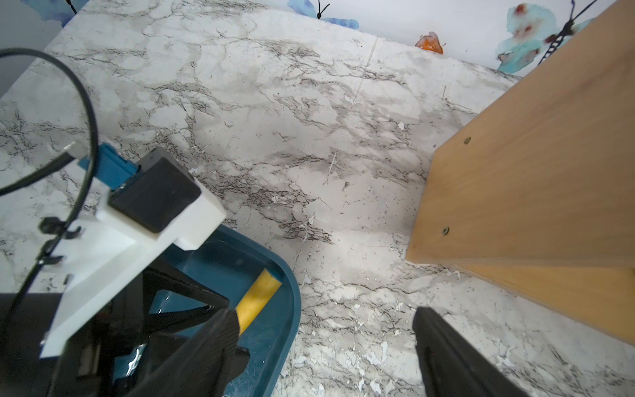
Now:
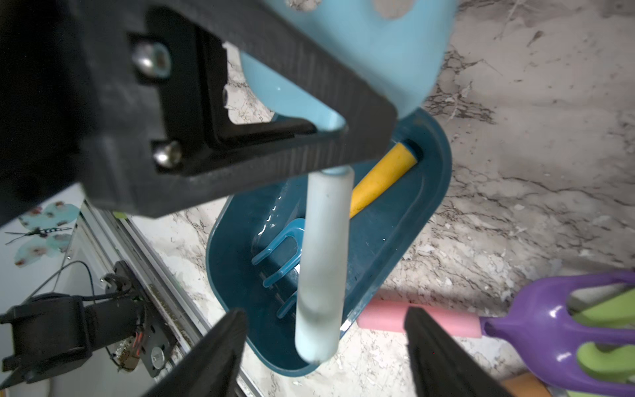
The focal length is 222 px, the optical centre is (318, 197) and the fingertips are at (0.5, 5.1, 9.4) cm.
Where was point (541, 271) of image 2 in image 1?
[378, 354]
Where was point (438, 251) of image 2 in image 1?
[310, 359]
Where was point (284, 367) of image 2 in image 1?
out of view
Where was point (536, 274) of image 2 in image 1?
[375, 358]
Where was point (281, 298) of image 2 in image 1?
out of view
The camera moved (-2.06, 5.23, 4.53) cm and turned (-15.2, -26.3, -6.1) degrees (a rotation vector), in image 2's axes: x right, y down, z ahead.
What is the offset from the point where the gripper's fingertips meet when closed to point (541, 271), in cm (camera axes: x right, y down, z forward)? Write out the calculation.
In image 1: (378, 354)
Lens distortion: small
Corrected for the turn = (378, 354) rotated by (15.2, 26.3, 6.1) degrees = (474, 313)
Disparity in x = 474 − 541 = -67 px
Pixels from centre = 474 − 318 = 156 px
Depth = (focal length × move right − pixels from centre × move ahead) ÷ disparity = (222 × (-2.06) − 156 × 4.53) ÷ (-67) = (-457.32 − 706.68) ÷ (-67) = -1164 ÷ (-67) = 17.4 cm
Right of the camera ≈ 17.5 cm
Down from the camera ≈ 5.4 cm
Offset = (right, down, depth) − fingertips = (17.5, 5.4, 17.4) − (0.5, 5.1, 9.4) = (17.0, 0.3, 8.0) cm
Is that point where the fingertips would close? no
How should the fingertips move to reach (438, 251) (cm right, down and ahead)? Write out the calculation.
In image 1: (310, 359)
Lens distortion: small, but non-square pixels can throw off triangulation
Estimated depth ≈ 20.8 cm
Right of the camera ≈ 11.2 cm
Down from the camera ≈ 4.8 cm
Offset = (right, down, depth) − fingertips = (11.2, 4.8, 20.8) − (0.5, 5.1, 9.4) = (10.7, -0.3, 11.4) cm
Is that point where the fingertips would close? no
